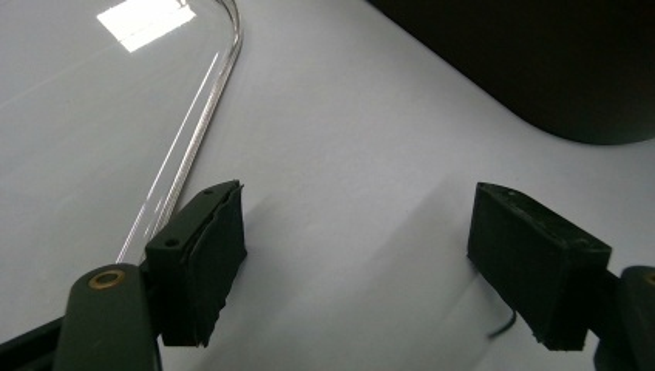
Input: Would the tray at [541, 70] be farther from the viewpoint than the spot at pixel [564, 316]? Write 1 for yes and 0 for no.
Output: 1
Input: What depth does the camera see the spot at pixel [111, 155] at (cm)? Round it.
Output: 12cm.
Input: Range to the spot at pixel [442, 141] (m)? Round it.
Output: 0.12m.
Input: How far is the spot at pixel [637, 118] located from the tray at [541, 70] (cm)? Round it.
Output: 3cm.
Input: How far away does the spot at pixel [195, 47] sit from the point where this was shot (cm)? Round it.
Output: 14cm.
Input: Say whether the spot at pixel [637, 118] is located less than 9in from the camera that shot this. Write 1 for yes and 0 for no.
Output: 1
